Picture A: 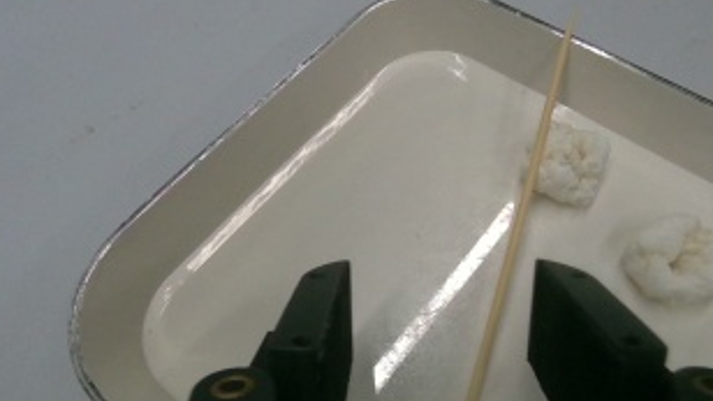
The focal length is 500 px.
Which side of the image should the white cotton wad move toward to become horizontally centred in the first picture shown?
left

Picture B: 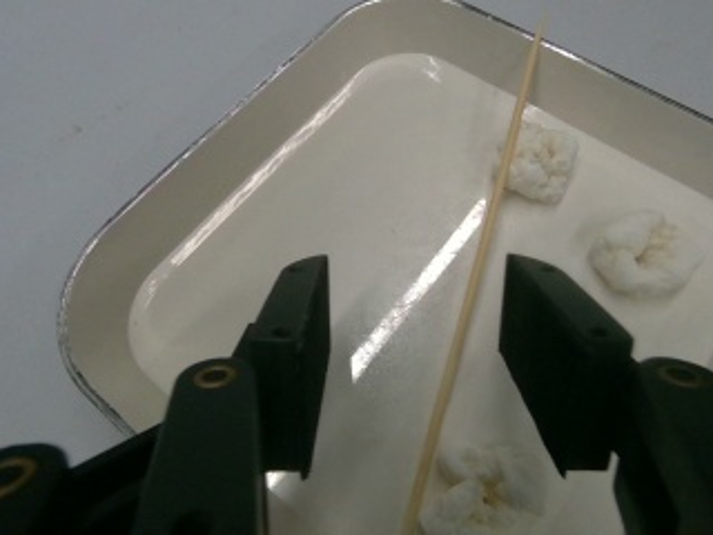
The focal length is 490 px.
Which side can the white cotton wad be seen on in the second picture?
right

